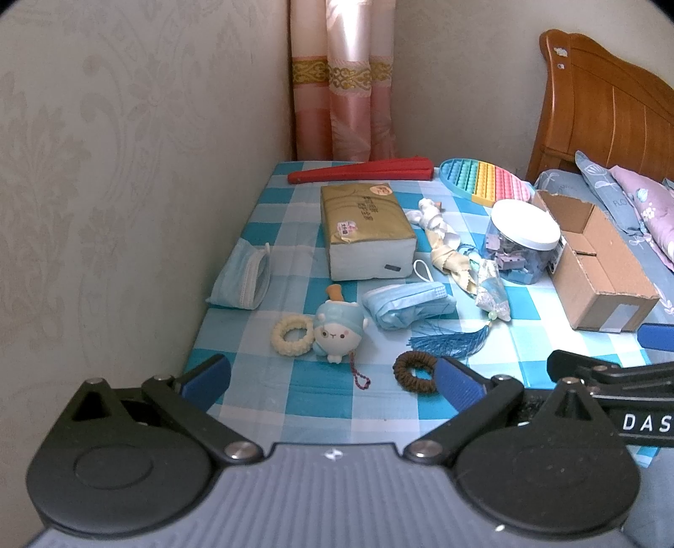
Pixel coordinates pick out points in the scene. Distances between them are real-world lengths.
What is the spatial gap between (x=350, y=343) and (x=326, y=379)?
3.9cm

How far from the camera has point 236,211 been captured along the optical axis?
0.404 metres

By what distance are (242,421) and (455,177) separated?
0.533 m

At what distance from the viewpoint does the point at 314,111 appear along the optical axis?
2.134 ft

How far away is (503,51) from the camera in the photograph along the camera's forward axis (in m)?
0.834

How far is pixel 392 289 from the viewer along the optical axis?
1.004 ft

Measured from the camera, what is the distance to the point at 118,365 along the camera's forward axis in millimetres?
174

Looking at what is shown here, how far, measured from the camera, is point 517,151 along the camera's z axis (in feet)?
3.681

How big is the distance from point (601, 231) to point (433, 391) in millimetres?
412

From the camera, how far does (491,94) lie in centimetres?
97.1

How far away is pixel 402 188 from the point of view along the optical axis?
0.523 m

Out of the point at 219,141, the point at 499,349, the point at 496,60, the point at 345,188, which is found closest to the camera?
the point at 499,349

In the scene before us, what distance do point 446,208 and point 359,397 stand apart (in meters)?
0.351

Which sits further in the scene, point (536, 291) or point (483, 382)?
point (536, 291)

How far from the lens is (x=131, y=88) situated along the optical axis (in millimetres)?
151

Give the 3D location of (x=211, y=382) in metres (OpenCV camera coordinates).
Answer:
(-0.049, 0.040, 0.115)

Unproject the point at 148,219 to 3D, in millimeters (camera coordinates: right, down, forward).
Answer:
(-142, -48, 207)

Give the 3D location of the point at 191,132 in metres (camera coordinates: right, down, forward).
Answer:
(-0.136, -0.142, 0.253)

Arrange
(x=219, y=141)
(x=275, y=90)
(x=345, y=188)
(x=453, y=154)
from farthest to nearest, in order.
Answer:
1. (x=453, y=154)
2. (x=275, y=90)
3. (x=345, y=188)
4. (x=219, y=141)

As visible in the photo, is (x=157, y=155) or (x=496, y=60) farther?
(x=496, y=60)

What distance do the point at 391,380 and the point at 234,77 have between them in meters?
0.393

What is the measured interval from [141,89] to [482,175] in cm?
59.1

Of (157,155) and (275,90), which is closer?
(157,155)
